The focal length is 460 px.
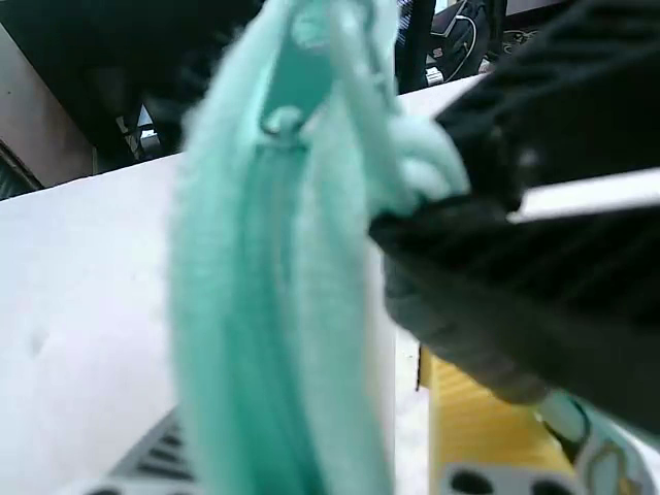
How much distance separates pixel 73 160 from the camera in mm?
1159

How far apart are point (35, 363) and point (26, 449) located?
0.198 ft

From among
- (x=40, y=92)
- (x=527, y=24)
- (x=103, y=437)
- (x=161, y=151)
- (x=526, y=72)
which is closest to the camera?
(x=526, y=72)

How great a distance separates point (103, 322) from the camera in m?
0.32

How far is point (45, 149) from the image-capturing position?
102.1 centimetres

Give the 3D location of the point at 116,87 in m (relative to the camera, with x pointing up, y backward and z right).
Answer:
(0.475, -1.372, -0.631)

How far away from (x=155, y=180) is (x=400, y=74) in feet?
1.63

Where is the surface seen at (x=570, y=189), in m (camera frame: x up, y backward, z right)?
(0.047, -0.363, 0.186)

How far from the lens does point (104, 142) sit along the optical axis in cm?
139.7

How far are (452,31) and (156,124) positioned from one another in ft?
3.14

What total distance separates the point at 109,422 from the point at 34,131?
0.96 metres

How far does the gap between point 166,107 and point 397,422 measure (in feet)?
1.92

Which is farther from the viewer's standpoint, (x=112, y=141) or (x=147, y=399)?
(x=112, y=141)

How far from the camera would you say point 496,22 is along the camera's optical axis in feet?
6.26

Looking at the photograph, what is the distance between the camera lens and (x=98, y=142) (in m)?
1.38

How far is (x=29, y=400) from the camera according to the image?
281 millimetres

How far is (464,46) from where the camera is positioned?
1326 millimetres

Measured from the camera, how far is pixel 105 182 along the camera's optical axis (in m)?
0.44

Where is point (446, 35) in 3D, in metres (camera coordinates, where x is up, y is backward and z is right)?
(0.594, -1.301, 0.320)

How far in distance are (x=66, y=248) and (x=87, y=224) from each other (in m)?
0.03

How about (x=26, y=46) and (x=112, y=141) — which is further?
(x=112, y=141)

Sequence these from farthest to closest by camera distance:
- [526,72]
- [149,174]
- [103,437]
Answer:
[149,174], [103,437], [526,72]

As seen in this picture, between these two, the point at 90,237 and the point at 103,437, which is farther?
the point at 90,237
